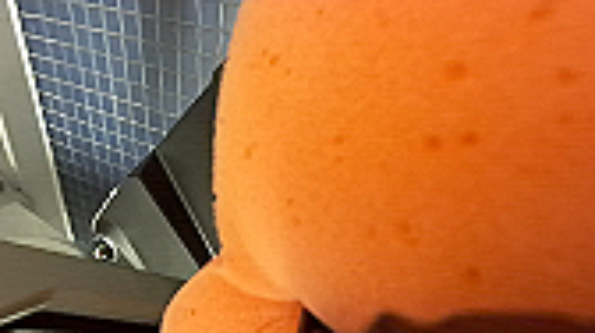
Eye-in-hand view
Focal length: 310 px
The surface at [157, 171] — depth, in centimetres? 46.4
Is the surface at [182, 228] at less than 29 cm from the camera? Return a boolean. false
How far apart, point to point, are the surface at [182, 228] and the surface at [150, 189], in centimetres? 7.3
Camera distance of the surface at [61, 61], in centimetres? 81.4
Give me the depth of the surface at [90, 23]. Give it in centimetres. 72.0
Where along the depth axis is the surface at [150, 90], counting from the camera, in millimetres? 727
